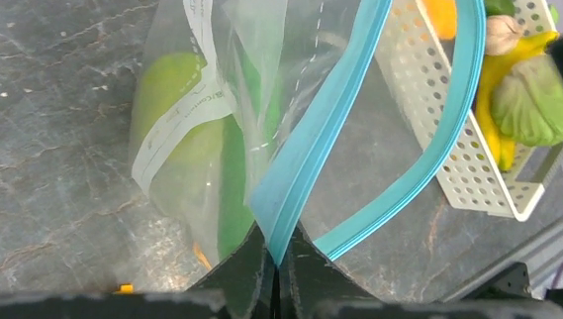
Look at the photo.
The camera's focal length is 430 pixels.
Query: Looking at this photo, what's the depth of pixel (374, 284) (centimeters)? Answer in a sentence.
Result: The distance from the camera to pixel (374, 284) is 43.4 cm.
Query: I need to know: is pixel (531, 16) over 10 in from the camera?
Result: yes
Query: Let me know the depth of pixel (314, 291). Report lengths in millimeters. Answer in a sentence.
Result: In camera coordinates, pixel (314, 291) has a depth of 79 mm.
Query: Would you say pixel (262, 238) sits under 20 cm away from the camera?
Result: yes
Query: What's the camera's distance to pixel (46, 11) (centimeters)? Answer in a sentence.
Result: Seen from the camera, pixel (46, 11) lies at a depth of 28.3 cm.
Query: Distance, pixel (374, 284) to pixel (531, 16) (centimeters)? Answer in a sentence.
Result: distance from pixel (374, 284) to pixel (531, 16) is roughly 36.2 cm
